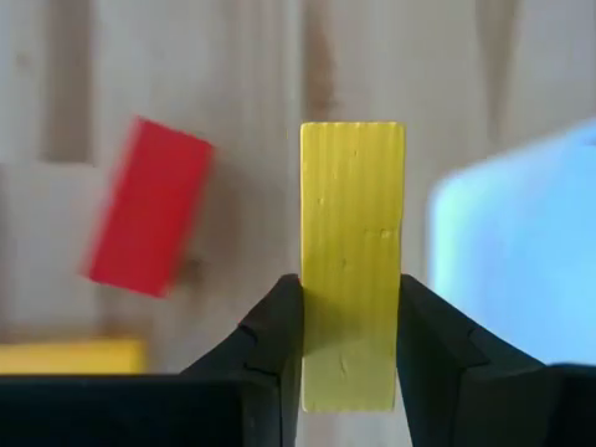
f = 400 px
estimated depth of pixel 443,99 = 21 cm
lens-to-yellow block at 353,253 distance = 9 cm
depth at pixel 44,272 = 17 cm
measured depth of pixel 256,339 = 7 cm
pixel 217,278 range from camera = 18 cm
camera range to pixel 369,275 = 9 cm
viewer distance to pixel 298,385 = 8 cm
